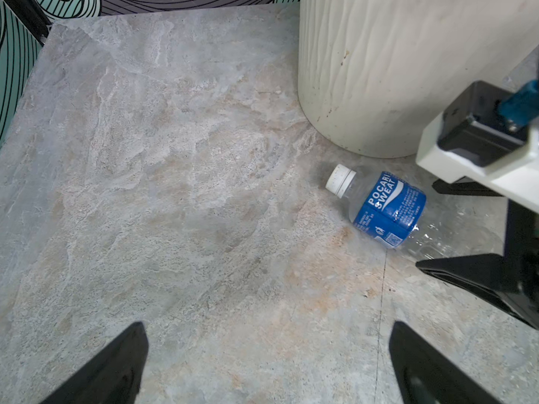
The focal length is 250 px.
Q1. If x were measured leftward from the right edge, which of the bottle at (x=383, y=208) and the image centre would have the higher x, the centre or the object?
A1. The centre

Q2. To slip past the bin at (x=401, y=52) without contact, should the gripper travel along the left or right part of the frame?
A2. Left

